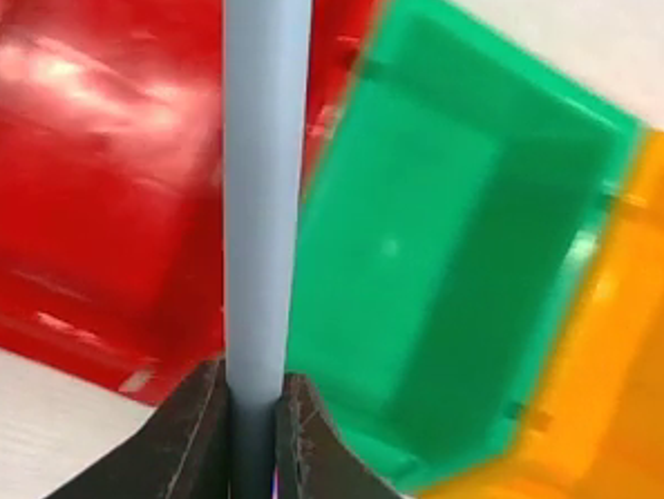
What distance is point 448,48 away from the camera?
0.33 m

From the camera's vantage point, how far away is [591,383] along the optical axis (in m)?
0.45

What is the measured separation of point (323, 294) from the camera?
1.283ft

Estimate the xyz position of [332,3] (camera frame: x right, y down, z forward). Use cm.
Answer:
(0.0, -8.5, 31.0)

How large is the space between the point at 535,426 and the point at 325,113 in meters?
0.15

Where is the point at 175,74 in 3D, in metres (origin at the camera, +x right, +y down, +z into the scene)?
(-0.063, -0.070, 0.354)

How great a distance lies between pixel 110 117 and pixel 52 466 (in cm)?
14.6

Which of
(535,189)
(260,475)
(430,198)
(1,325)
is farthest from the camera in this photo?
(430,198)

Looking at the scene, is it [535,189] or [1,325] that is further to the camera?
[535,189]

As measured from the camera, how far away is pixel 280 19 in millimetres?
92

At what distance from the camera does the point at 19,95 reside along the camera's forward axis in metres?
0.33

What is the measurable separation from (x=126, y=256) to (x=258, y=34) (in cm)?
27.4

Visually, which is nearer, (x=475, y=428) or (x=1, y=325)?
(x=1, y=325)

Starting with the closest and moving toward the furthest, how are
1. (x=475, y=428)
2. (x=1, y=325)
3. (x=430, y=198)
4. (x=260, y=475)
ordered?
1. (x=260, y=475)
2. (x=1, y=325)
3. (x=475, y=428)
4. (x=430, y=198)

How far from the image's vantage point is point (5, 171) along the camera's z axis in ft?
1.09

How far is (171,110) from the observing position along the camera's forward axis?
0.35 m

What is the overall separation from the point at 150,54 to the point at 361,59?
9.5 cm

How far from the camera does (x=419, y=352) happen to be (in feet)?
1.33

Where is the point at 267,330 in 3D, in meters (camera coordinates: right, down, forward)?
(-0.008, 0.010, 0.112)

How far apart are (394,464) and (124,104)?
0.602 ft

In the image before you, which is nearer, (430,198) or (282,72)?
(282,72)

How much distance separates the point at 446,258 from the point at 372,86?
0.284 feet

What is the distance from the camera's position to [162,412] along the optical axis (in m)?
0.12
